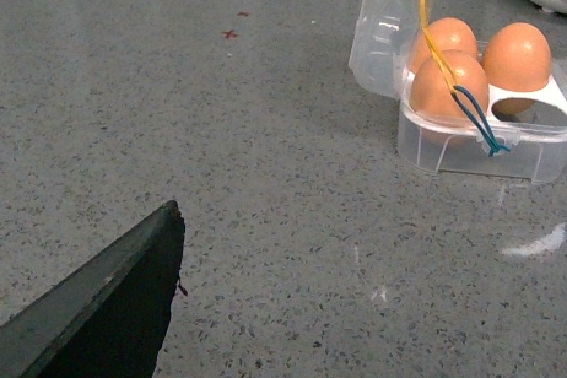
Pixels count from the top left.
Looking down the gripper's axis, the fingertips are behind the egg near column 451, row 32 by 19.7 centimeters.
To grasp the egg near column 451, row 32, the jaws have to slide right.
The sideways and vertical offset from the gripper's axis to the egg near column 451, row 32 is 5.7 centimeters to the right and 3.2 centimeters down.
